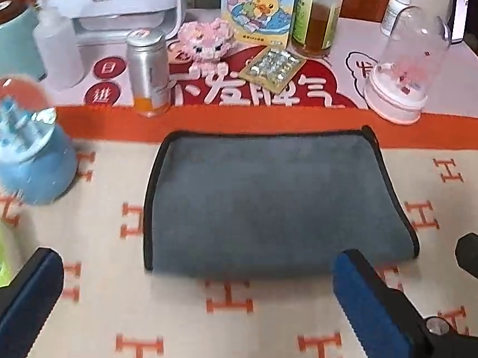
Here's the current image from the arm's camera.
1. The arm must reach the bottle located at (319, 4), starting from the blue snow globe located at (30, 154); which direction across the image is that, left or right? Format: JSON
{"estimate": "right"}
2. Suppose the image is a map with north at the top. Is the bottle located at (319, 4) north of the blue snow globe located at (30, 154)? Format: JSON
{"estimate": "yes"}
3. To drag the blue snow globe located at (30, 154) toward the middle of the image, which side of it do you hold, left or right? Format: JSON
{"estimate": "right"}
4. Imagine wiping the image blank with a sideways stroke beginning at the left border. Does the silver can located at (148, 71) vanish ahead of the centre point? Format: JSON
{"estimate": "yes"}
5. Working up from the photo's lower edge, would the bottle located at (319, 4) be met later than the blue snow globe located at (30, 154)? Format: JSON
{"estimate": "yes"}
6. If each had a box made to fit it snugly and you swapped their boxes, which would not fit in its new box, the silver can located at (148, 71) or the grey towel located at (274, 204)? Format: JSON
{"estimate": "the grey towel"}
